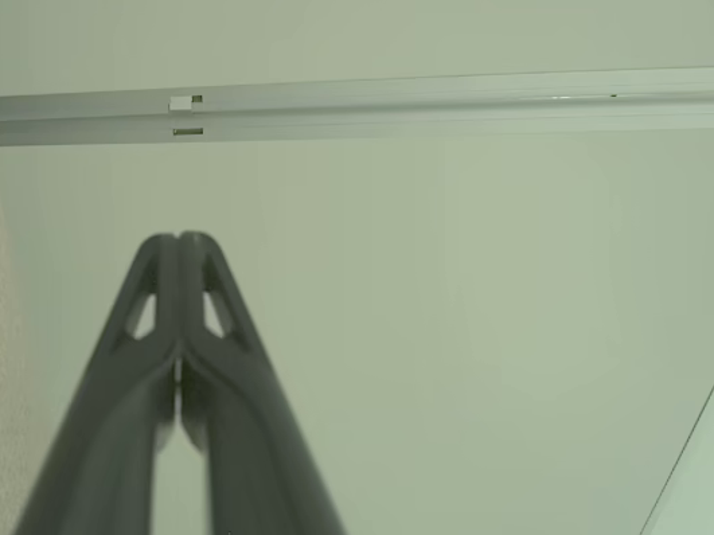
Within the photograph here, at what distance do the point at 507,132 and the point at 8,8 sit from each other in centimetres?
55.6

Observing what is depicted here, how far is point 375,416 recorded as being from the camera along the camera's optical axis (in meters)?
1.017

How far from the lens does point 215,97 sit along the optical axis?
69.7 cm

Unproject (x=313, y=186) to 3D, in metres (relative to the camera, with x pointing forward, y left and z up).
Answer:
(0.792, 0.048, 0.098)

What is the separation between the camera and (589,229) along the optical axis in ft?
2.899

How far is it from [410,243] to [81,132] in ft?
1.394

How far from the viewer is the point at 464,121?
2.495ft

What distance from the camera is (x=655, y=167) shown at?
0.841 metres

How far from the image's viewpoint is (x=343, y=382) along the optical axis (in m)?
0.979

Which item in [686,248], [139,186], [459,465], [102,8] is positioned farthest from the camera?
[459,465]

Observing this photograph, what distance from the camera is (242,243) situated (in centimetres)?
82.5

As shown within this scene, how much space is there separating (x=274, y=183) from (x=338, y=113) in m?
0.112

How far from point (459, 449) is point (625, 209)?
0.431 m

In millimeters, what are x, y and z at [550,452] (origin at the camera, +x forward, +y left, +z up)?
(1114, -276, -271)

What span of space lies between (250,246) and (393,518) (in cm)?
56.8

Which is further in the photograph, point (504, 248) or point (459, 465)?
point (459, 465)

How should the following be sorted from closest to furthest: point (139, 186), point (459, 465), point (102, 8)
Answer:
point (102, 8), point (139, 186), point (459, 465)

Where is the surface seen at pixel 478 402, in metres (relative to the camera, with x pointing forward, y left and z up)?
(1.039, -0.164, -0.189)

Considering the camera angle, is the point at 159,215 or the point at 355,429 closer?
the point at 159,215

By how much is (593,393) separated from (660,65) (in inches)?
18.79

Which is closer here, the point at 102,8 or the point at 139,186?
the point at 102,8

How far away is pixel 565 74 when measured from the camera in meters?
0.751

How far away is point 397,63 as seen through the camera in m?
0.711
